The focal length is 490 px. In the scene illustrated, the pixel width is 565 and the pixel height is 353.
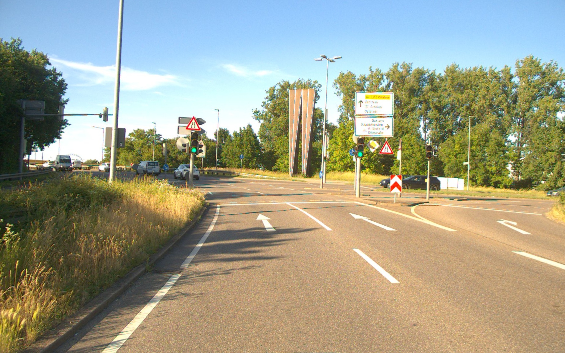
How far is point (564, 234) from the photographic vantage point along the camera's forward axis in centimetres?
1349

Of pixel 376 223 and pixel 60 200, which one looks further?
pixel 376 223

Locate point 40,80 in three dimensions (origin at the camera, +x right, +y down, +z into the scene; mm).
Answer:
(-23439, -8904, 47311)

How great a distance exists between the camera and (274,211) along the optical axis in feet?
59.6

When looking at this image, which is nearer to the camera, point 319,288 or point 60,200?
point 319,288

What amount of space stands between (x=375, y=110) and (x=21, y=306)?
25.2 m

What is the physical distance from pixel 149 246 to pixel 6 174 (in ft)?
142

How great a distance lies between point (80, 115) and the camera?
4212 centimetres

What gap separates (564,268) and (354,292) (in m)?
4.13

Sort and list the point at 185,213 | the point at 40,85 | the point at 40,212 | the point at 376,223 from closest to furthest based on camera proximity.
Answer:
the point at 40,212 < the point at 185,213 < the point at 376,223 < the point at 40,85

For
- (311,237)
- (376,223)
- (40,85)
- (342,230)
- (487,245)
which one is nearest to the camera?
(487,245)

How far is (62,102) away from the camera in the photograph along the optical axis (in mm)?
48384

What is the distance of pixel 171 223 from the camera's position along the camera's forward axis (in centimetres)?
1172

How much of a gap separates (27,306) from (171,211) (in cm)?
795

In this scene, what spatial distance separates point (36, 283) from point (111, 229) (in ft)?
10.2

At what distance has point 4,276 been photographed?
4653 mm

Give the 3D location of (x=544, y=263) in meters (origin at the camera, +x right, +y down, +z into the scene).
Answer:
(4.58, 1.46, 8.49)

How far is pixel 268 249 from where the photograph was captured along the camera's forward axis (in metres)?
9.83

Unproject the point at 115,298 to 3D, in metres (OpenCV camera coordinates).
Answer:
(-1.98, 1.38, 5.79)

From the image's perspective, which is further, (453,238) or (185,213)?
(185,213)

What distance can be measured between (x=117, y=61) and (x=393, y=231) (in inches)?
379

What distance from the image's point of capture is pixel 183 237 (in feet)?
37.5

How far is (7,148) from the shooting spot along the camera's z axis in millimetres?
47992
